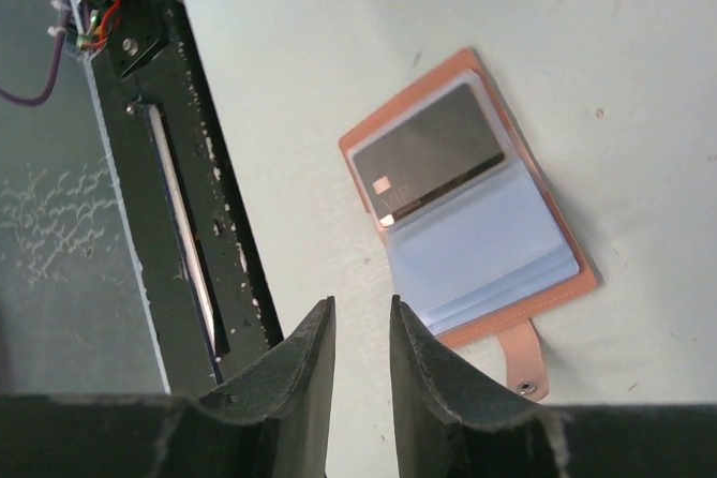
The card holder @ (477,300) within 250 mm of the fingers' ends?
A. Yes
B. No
A

